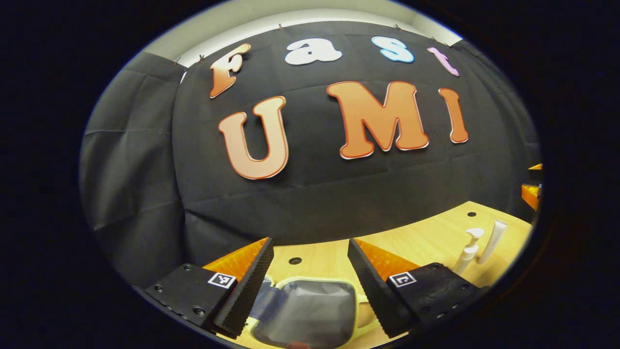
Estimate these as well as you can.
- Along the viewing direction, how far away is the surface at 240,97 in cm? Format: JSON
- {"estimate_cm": 54.8}
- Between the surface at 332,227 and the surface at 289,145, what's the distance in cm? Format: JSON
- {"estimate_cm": 42.6}
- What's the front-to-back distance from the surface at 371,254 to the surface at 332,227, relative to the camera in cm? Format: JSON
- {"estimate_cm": 53.1}
